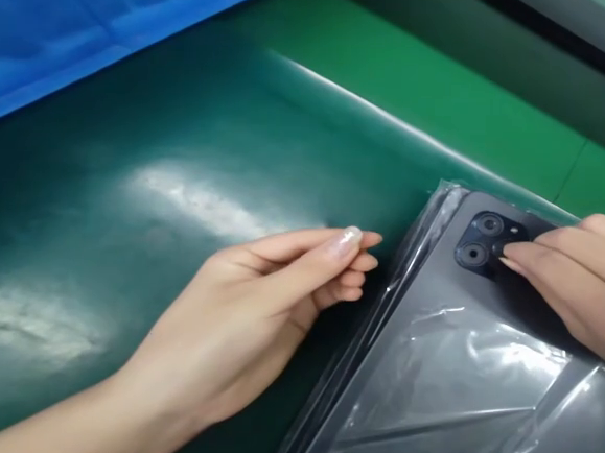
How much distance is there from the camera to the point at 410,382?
15.9cm

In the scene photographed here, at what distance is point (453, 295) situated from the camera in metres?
0.16

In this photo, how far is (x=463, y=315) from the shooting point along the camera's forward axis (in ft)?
0.52

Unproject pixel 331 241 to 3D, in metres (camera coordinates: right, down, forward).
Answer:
(0.014, 0.009, 0.168)

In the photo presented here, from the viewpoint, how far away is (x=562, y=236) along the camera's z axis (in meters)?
0.12

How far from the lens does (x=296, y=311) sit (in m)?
0.20

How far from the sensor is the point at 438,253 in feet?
0.55

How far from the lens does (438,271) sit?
165 millimetres

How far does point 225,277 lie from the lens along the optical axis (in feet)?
0.59

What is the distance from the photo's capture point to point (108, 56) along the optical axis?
28.1 centimetres
